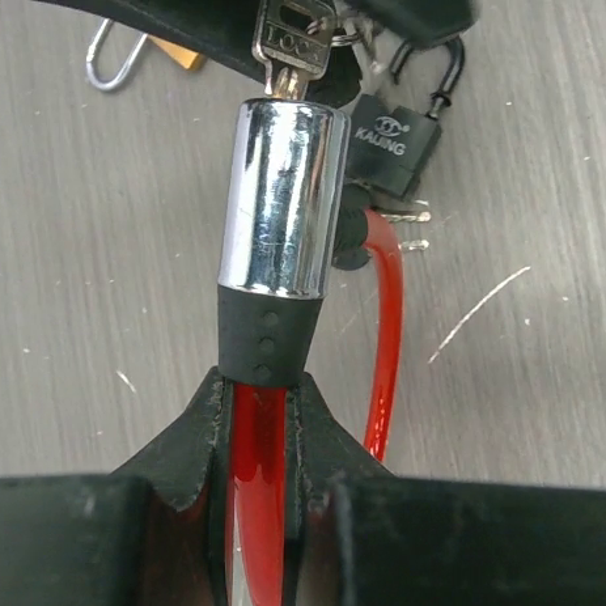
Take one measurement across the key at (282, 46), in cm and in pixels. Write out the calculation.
True span: about 1.8 cm
Endpoints: (253, 43), (329, 53)
Apparent span = sqrt((329 - 253)^2 + (53 - 43)^2) = 77 px
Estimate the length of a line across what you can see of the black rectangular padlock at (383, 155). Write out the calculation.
True span: about 4.9 cm
Endpoints: (370, 187), (403, 107)
Apparent span = sqrt((403 - 370)^2 + (187 - 107)^2) = 87 px
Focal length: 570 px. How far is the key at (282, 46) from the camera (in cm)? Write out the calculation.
Distance = focal length * true span / apparent span = 570 * 1.8 / 77 = 13.3 cm
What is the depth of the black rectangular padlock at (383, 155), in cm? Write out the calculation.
Distance = focal length * true span / apparent span = 570 * 4.9 / 87 = 32.1 cm
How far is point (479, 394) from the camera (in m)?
0.33
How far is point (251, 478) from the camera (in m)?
0.13
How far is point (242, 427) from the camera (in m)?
0.12
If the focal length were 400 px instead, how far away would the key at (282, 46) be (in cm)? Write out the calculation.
Distance = focal length * true span / apparent span = 400 * 1.8 / 77 = 9.4 cm
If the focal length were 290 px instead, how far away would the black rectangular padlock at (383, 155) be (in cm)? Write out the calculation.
Distance = focal length * true span / apparent span = 290 * 4.9 / 87 = 16.3 cm
